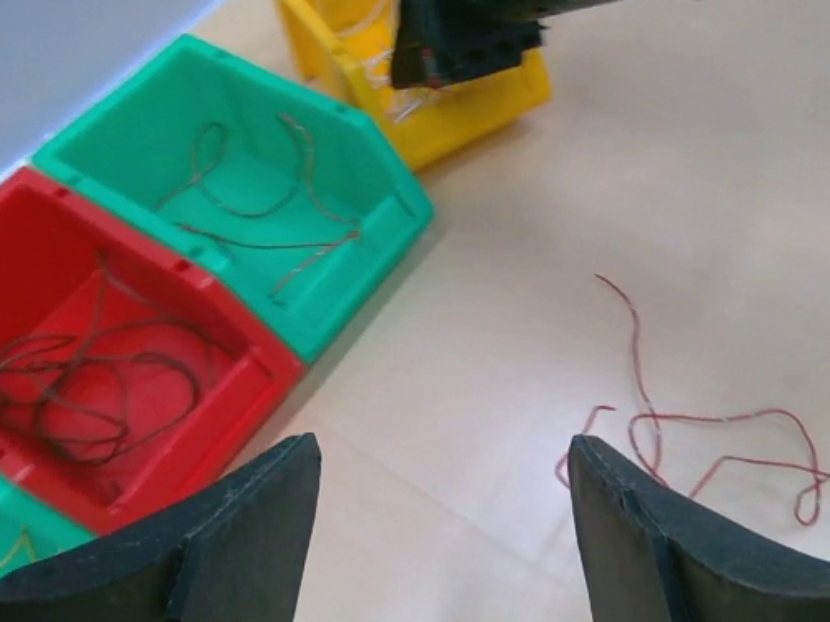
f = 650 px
Question: from the fingertips, is the yellow bin seen at (x=336, y=9) under 200 mm away
Answer: no

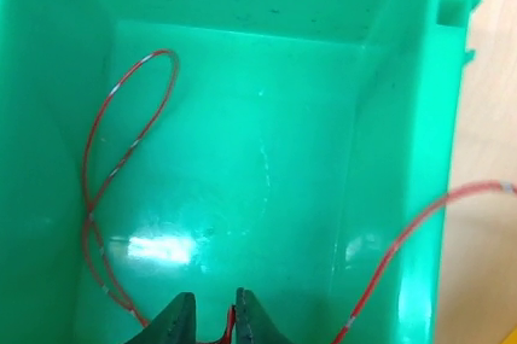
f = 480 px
Question: from the fingertips, is the green bin seen at (x=300, y=140) under 50 mm away
Answer: no

